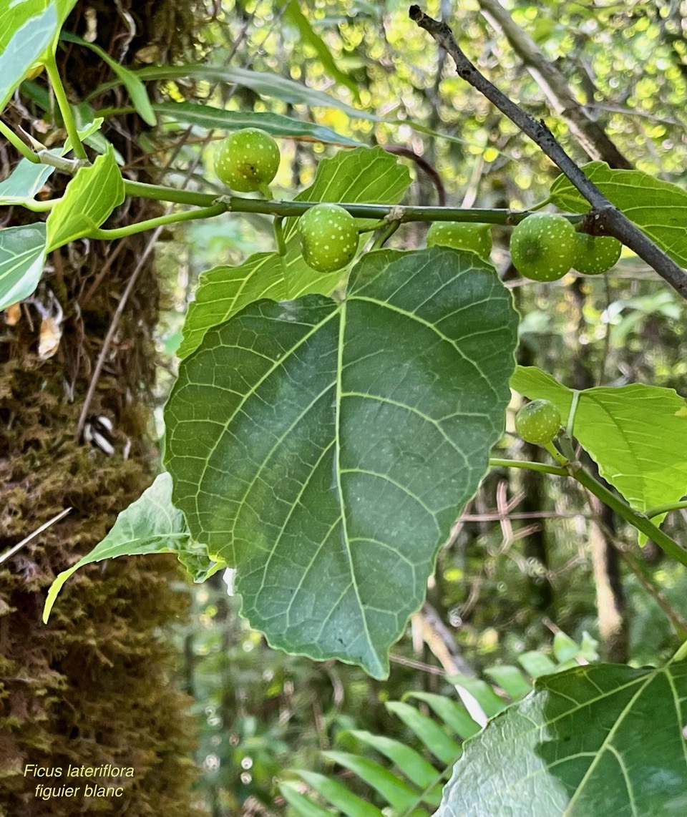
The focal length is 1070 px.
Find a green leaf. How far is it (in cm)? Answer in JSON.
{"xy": [345, 443], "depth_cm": 22.3}
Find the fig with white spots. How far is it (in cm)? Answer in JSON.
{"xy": [328, 237], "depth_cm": 22.6}
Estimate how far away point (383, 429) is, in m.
0.219
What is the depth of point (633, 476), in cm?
30.8
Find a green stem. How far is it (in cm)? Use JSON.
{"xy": [350, 207], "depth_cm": 24.3}
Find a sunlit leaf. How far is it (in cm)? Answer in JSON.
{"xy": [292, 267], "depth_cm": 27.9}
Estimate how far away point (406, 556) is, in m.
0.207
